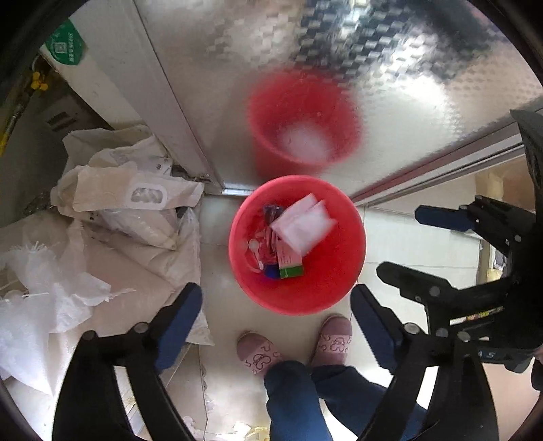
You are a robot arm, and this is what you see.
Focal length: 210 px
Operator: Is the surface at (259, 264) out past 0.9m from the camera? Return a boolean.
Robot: False
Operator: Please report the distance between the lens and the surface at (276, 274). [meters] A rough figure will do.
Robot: About 0.49m
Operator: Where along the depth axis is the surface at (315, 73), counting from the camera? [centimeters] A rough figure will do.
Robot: About 12cm
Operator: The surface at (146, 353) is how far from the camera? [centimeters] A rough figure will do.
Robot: About 6cm
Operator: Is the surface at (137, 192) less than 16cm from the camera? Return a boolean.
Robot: False
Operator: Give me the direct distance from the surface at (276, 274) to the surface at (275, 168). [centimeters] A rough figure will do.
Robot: About 26cm
